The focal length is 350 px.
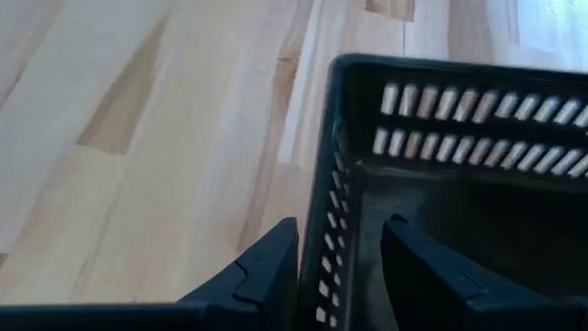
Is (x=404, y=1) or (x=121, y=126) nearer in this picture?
(x=121, y=126)

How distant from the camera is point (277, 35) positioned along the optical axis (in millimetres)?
276

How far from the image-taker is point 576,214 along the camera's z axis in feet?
0.57

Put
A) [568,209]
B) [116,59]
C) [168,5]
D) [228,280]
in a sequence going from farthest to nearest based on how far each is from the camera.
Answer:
[168,5] → [116,59] → [568,209] → [228,280]

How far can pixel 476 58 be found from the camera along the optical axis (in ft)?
0.96

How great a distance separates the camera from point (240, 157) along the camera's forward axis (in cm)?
23.4

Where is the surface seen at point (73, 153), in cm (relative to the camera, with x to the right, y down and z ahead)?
(-13.8, -0.8, 22.2)

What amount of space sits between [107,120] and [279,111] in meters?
0.11

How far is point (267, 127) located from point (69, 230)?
0.14m

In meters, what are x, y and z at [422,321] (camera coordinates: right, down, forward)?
(0.029, 0.035, 0.075)

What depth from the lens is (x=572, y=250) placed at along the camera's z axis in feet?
0.55

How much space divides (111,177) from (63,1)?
0.485ft

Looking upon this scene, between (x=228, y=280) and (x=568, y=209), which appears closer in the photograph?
(x=228, y=280)

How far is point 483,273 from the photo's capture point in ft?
0.22

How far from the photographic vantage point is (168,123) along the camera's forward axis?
237 mm

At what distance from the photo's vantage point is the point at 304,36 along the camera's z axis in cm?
27.9

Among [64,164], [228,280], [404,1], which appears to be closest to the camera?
[228,280]

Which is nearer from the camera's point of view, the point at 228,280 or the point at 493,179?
the point at 228,280

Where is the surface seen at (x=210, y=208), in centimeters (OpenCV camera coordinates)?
(-5.2, 2.7, 21.9)

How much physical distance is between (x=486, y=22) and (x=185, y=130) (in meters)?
0.28

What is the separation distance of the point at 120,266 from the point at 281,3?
0.752ft

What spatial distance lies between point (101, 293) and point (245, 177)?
10.4 cm

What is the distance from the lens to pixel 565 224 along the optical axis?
0.568ft
